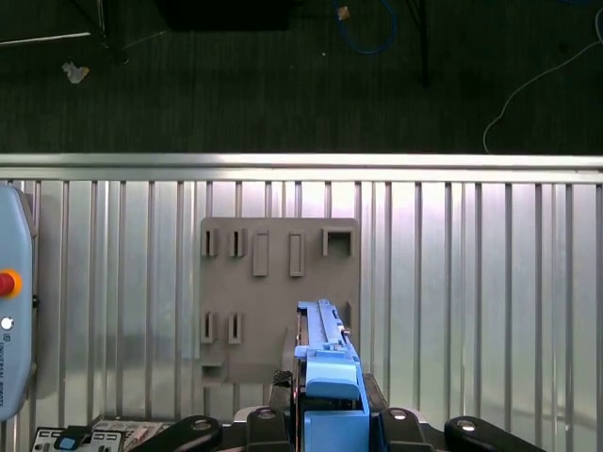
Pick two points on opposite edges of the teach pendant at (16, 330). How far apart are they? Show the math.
True size: about 28.0 cm
Edge pixels: (16, 189), (16, 412)
Size in pixels = 412 - 189 = 223 px
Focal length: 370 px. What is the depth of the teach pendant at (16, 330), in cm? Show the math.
Distance from the camera = focal length * true size / size in pixels = 370 * 28.0 / 223 = 46.5 cm
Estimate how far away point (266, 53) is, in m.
1.337
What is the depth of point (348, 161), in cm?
49.6
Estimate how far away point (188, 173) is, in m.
0.501
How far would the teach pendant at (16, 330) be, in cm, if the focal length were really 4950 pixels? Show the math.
Distance from the camera = focal length * true size / size in pixels = 4950 * 28.0 / 223 = 621.5 cm
